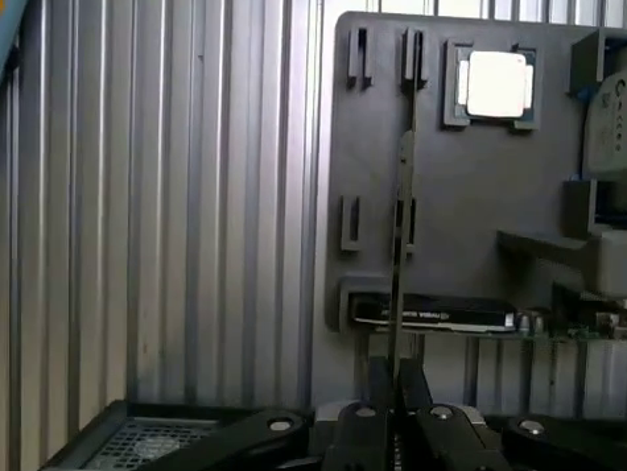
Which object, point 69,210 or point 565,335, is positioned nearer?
point 565,335

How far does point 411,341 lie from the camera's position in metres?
0.364

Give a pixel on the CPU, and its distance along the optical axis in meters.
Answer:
[498, 82], 0.329 meters

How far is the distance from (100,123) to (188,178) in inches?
2.73

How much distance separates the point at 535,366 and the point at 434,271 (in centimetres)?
10.4

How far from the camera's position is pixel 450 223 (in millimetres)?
349

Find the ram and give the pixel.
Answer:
[401, 228]

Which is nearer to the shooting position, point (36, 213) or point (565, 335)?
point (565, 335)

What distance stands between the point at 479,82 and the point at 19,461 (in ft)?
1.327

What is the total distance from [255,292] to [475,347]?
16.0cm

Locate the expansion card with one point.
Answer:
(506, 322)

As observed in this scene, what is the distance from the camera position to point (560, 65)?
13.39 inches

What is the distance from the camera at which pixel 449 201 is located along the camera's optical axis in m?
0.348

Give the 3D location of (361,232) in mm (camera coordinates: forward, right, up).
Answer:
(340, 31, 2)

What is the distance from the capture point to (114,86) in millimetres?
357

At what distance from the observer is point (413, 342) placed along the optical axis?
1.194 feet

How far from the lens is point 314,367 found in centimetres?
36.5

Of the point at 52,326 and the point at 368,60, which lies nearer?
the point at 368,60

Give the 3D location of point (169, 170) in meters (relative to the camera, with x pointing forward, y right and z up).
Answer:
(0.359, -0.097, 0.044)

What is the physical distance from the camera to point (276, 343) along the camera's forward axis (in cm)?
36.5

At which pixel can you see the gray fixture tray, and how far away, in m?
(481, 203), 0.347 m
